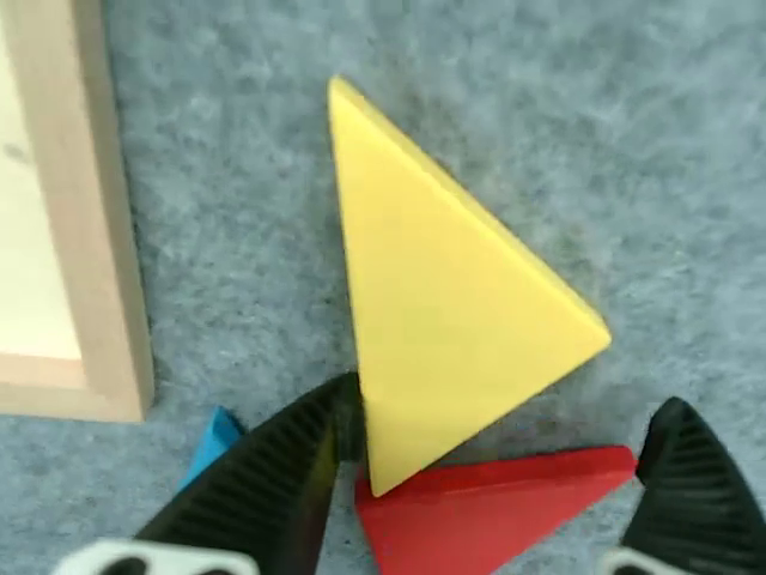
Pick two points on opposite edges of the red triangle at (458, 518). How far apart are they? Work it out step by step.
Real size: about 5.5 cm
Opposite edges: (364, 529), (590, 505)
Apparent size = sqrt((590 - 364)^2 + (529 - 505)^2) = 227 px
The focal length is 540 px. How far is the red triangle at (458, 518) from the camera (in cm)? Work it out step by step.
Depth = focal length * real size / apparent size = 540 * 5.5 / 227 = 13.1 cm
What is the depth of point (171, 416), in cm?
12.3
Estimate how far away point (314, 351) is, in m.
0.113
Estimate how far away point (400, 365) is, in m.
0.101
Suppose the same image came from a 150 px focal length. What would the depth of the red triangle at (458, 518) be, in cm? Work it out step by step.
Depth = focal length * real size / apparent size = 150 * 5.5 / 227 = 3.6 cm
